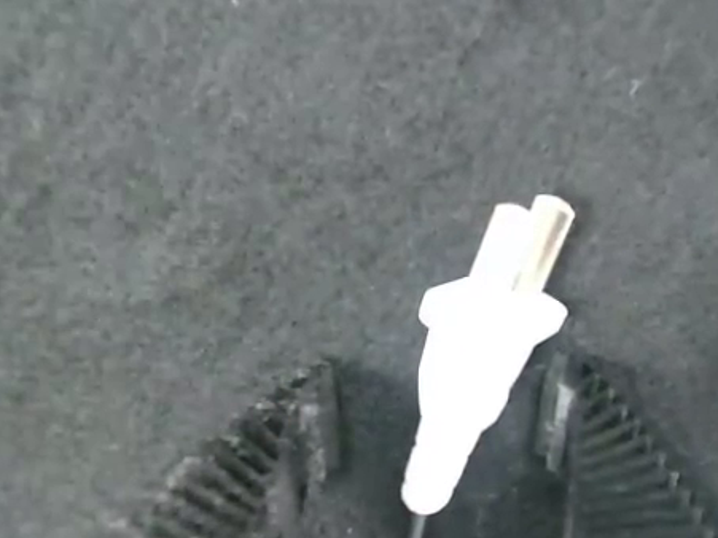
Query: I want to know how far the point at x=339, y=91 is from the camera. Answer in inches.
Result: The depth is 4.3 inches.
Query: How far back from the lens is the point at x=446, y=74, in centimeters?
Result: Its depth is about 10.7 centimeters.
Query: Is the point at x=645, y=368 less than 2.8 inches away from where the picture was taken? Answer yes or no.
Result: no
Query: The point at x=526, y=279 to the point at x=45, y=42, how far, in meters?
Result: I get 0.078 meters.
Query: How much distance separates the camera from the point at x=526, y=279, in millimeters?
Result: That's 107 millimeters.
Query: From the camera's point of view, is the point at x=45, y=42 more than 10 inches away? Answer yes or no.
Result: no
